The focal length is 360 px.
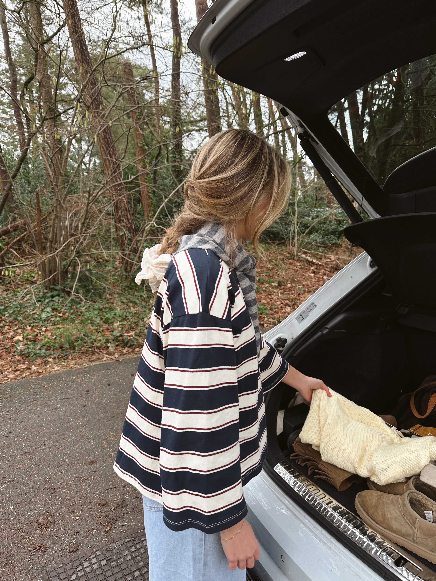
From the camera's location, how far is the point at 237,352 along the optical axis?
3.21 feet

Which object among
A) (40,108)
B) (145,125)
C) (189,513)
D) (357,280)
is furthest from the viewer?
(145,125)

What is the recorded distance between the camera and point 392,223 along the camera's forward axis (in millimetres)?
1604

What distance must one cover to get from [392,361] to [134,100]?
565 cm

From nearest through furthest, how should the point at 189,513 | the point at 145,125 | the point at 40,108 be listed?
the point at 189,513 → the point at 40,108 → the point at 145,125

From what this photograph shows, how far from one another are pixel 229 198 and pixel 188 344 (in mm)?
418

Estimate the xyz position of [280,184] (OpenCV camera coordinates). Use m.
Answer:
(0.18, -0.31, 1.07)

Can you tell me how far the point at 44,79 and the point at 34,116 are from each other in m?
0.58

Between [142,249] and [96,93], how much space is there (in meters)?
2.41

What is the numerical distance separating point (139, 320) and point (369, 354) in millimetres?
4078

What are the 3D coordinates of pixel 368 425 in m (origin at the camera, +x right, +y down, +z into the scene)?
(0.65, 0.58, 1.58)

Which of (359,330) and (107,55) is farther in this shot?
(107,55)

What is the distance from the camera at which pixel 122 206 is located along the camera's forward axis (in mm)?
6746

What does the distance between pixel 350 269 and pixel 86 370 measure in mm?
3267

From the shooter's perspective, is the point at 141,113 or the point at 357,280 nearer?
the point at 357,280

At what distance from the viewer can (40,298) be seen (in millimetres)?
5855

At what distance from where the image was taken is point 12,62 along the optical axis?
5.37 m

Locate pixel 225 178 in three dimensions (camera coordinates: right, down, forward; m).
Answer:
(0.02, -0.30, 0.98)

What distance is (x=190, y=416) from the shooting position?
2.75ft

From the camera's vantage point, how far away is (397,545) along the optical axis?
1222mm

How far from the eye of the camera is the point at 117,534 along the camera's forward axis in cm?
204

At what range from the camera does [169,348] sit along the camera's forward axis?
86 cm

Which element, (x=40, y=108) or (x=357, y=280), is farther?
(x=40, y=108)
